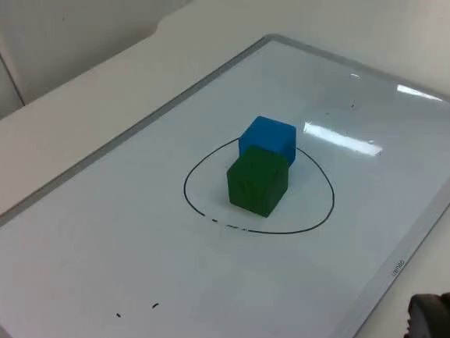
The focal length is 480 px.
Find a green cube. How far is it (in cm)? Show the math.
Pixel: (257, 177)
Endpoints: (245, 209), (268, 151)
Size in the image = sqrt((268 - 245)**2 + (209 - 151)**2) = 62 px
True size ~ 6.8 cm
Distance = focal length * true size / size in the image = 480 * 6.8 / 62 = 52.6 cm
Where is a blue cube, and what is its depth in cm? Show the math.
Pixel: (273, 136)
Endpoints: (242, 134), (295, 145)
Size in the image = sqrt((295 - 242)**2 + (145 - 134)**2) = 54 px
True size ~ 6.3 cm
Distance = focal length * true size / size in the image = 480 * 6.3 / 54 = 56.0 cm
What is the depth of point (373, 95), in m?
0.664
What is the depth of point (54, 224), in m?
0.533
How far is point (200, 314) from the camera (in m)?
0.443
